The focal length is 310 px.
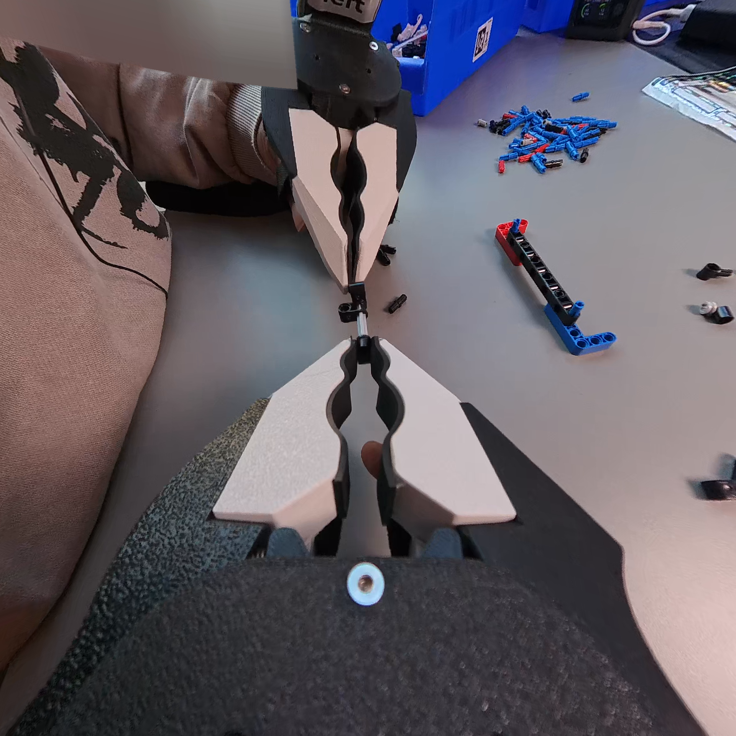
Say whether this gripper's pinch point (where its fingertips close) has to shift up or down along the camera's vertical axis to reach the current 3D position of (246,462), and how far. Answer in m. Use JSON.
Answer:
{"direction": "down", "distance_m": 0.037}

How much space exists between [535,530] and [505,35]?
623mm

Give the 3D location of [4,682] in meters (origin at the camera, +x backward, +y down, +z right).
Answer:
(-0.137, 0.139, -0.161)

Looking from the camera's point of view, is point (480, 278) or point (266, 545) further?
point (480, 278)

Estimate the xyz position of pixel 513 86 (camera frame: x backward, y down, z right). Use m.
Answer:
(-0.371, -0.338, 0.175)

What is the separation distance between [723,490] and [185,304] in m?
0.34

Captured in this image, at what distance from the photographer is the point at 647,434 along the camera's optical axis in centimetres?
15.6

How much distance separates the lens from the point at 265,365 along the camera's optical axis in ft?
0.68

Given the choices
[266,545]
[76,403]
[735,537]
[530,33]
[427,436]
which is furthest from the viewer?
[530,33]

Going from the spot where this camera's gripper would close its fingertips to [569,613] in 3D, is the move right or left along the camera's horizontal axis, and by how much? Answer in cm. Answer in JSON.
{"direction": "right", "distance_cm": 3.2}

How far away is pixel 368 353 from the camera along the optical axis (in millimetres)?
143

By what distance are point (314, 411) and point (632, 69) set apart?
0.55 m

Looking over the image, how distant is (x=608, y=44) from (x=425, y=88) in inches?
11.17

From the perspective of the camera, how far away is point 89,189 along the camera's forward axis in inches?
8.19

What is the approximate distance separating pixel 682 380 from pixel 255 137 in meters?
0.32

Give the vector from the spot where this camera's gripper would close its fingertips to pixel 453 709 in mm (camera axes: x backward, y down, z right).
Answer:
(114, 57, 11)

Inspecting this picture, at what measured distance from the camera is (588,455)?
155 millimetres

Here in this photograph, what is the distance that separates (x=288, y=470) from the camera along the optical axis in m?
0.07

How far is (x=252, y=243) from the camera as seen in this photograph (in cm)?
27.8

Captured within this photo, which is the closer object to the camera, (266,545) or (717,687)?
(266,545)

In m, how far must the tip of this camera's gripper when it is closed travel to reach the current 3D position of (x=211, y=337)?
0.14

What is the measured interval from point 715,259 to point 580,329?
0.365 ft

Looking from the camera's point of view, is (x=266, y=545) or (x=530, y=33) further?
(x=530, y=33)

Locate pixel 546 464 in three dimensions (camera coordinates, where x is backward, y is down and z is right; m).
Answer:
(-0.155, 0.048, 0.090)

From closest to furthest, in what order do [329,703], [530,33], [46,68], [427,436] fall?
[329,703], [427,436], [46,68], [530,33]

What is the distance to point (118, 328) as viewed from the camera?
20.1 cm

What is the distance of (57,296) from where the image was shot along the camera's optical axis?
175 mm
